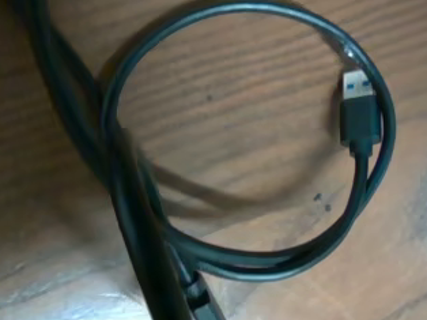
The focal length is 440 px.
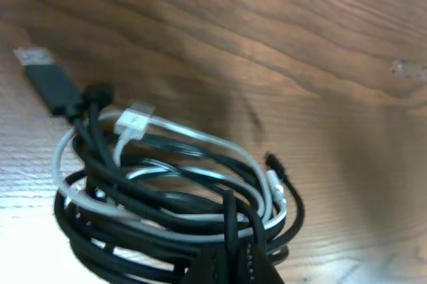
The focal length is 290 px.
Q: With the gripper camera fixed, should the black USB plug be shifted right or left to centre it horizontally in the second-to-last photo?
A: left
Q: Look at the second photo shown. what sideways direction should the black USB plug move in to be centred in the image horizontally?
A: right
